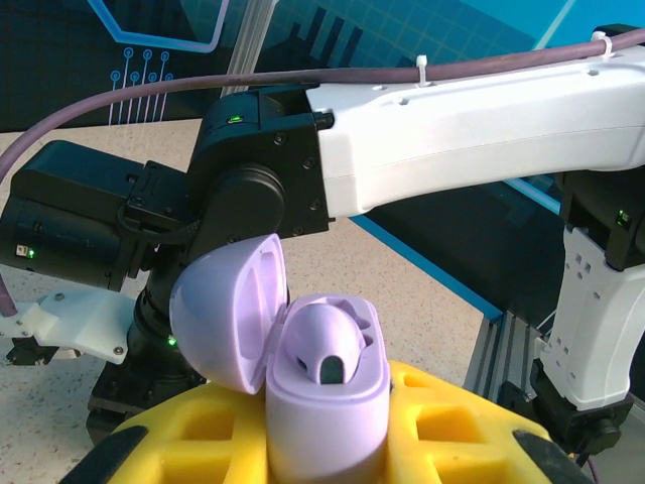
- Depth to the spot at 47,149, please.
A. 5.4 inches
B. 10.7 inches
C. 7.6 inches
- C
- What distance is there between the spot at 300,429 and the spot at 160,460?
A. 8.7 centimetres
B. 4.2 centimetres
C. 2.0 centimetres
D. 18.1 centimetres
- C
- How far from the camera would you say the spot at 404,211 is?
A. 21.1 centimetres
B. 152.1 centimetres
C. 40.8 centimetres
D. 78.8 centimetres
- D
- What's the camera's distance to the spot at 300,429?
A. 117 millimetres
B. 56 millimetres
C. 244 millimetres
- B
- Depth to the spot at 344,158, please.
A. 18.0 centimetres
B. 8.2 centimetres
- A
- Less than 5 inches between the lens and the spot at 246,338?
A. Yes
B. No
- A
